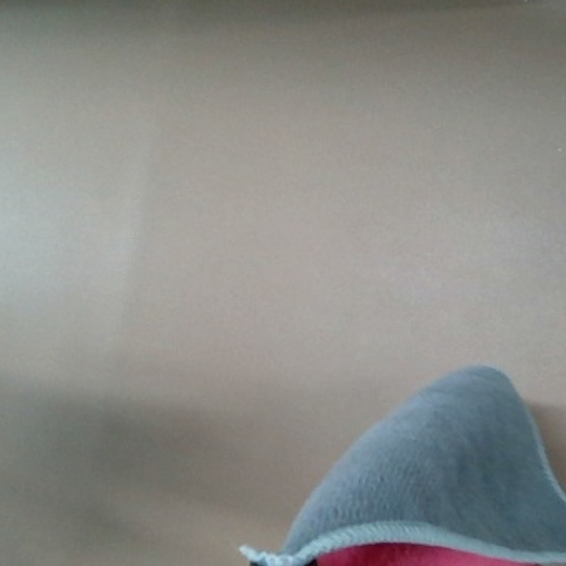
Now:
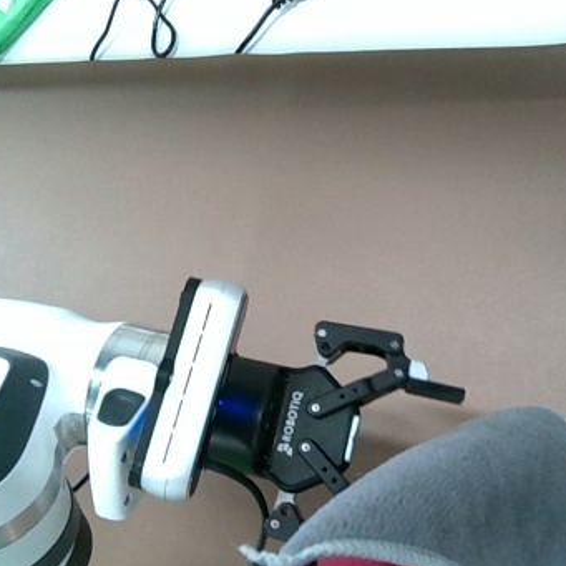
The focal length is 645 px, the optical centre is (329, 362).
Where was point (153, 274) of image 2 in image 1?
[41, 224]
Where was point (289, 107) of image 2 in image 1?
[179, 26]
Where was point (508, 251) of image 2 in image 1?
[421, 183]
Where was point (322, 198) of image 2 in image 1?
[220, 130]
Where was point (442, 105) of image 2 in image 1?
[346, 19]
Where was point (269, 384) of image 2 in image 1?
moved
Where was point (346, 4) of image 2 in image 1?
out of view
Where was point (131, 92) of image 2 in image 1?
[2, 13]
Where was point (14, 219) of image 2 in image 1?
out of view
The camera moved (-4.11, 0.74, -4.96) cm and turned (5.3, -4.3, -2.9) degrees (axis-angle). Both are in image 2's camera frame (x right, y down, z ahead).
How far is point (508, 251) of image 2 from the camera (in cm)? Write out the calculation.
In image 1: (421, 183)
Lens distortion: small
Without the rotation = (421, 183) rotated by (-5.3, 4.3, 2.9) degrees = (476, 250)
Parallax in x = 476 - 508 = -32 px
Pixels from centre = 476 - 329 = 147 px
Depth = (focal length × move right - pixels from centre × move ahead) / parallax = (645 × (-4.11) - 147 × (-4.96)) / (-32) = (-2650.95 - (-729.12)) / (-32) = -1921.83 / (-32) = 60.1 cm
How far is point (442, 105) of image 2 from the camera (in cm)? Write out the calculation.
In image 1: (346, 19)
Lens distortion: small
Without the rotation = (346, 19) rotated by (-5.3, 4.3, 2.9) degrees = (408, 93)
Parallax in x = 408 - 442 = -34 px
Pixels from centre = 408 - 329 = 79 px
Depth = (focal length × move right - pixels from centre × move ahead) / parallax = (645 × (-4.11) - 79 × (-4.96)) / (-34) = (-2650.95 - (-391.84)) / (-34) = -2259.11 / (-34) = 66.4 cm
